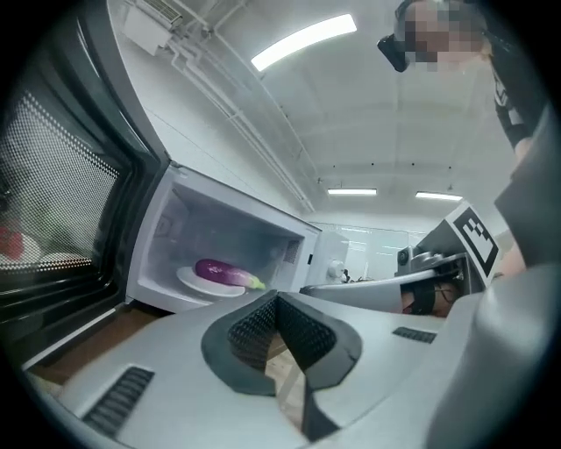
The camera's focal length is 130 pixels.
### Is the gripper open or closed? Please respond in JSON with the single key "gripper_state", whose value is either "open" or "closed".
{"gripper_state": "open"}

### How much extra distance from the camera does pixel (390, 238) have compared with the purple eggplant at (223, 273) in metres?
2.88 m

### i need the depth for pixel (193, 281)
Use metres.
0.22 m

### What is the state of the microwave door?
The microwave door is open.

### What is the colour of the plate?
White.

